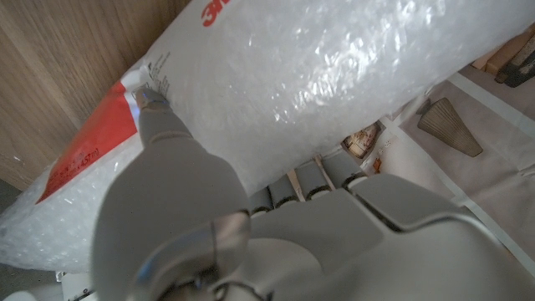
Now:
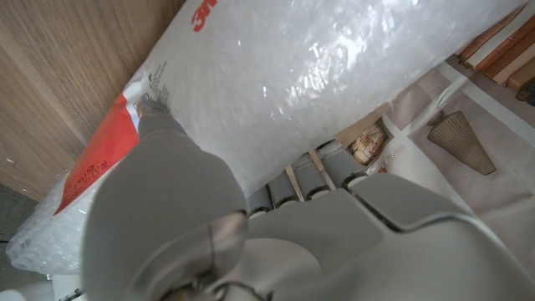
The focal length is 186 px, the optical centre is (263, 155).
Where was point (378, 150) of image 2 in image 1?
[372, 143]
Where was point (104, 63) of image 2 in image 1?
[106, 59]
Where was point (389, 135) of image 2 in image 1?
[382, 126]
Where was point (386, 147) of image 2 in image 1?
[379, 138]
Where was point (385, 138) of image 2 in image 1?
[378, 129]
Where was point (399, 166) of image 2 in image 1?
[392, 156]
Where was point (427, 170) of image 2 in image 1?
[419, 157]
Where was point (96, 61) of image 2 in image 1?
[99, 57]
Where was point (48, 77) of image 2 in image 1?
[55, 73]
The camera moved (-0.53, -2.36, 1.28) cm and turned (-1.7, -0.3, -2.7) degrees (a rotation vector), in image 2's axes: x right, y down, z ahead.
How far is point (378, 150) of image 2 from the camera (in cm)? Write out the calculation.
In image 1: (372, 143)
Lens distortion: small
Corrected for the turn = (372, 143) rotated by (1.7, 0.3, 2.7) degrees = (374, 143)
Parallax in y = 143 - 150 = -7 px, too small to triangulate
Depth ~ 54.8 cm
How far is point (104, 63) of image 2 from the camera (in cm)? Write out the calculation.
In image 1: (106, 59)
Lens distortion: small, but non-square pixels can throw off triangulation
Depth ~ 17.4 cm
